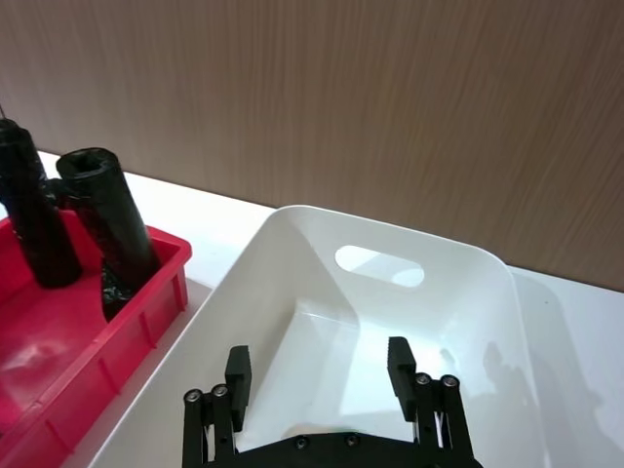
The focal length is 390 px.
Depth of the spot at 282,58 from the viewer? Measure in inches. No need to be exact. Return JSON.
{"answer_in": 16}
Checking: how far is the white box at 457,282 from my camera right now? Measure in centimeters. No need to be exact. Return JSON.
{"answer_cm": 33}
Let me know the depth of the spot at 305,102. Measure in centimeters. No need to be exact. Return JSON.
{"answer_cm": 43}
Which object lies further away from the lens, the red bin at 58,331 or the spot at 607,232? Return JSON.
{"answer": "spot at 607,232"}
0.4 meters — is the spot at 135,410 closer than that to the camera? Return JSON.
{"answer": true}
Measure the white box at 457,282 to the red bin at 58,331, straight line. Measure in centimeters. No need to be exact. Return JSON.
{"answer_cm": 36}
